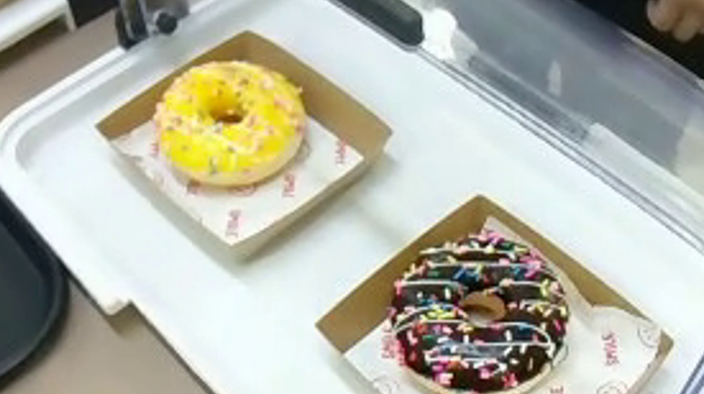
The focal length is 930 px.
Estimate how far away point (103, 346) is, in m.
0.520
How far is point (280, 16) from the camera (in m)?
0.653
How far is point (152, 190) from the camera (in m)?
0.572
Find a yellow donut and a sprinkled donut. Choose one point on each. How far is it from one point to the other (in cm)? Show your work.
Yellow donut: pixel (231, 118), depth ≈ 58.6 cm
Sprinkled donut: pixel (482, 310), depth ≈ 45.9 cm
Gap in the image plane ≈ 17.2 cm
Depth gap = 58.6 − 45.9 = 12.7 cm
Distance = √(gap in the image plane² + depth gap²) = √(17.2² + 12.7²) = 21.4 cm
